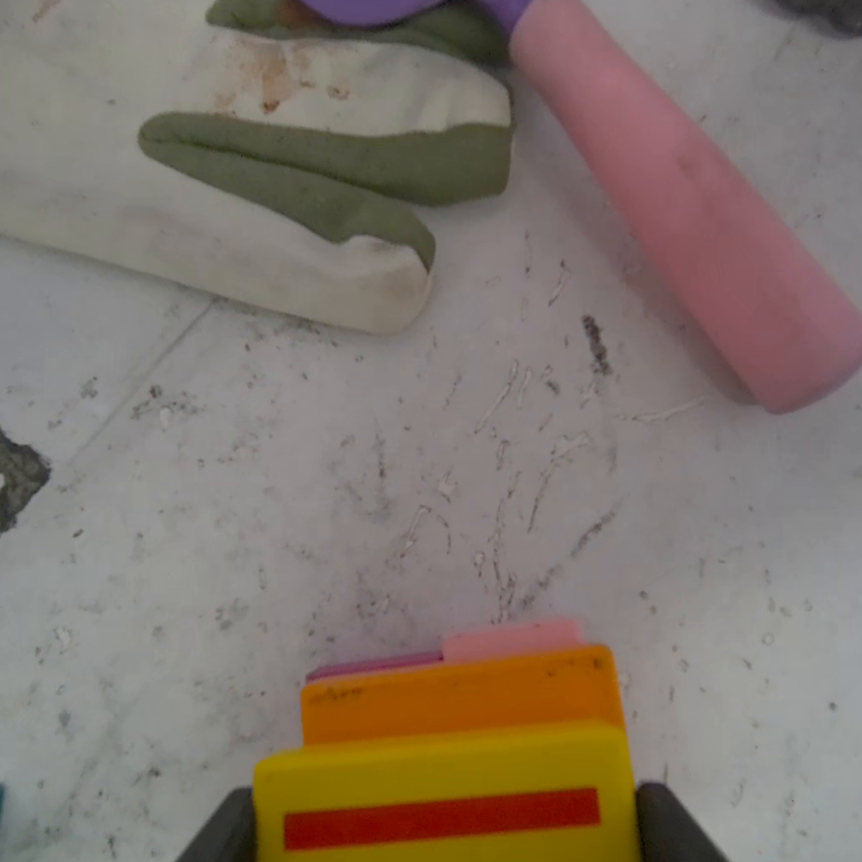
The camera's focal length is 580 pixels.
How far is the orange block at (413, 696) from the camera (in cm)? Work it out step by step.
Physical size ≈ 5.7 cm
Endpoints: (301, 701), (618, 687)
Size in the image = sqrt((618 - 301)^2 + (701 - 687)^2) = 317 px
Depth = focal length * physical size / size in the image = 580 * 5.7 / 317 = 10.4 cm
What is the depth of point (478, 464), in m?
0.141
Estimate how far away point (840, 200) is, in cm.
15.0
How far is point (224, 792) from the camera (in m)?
0.130
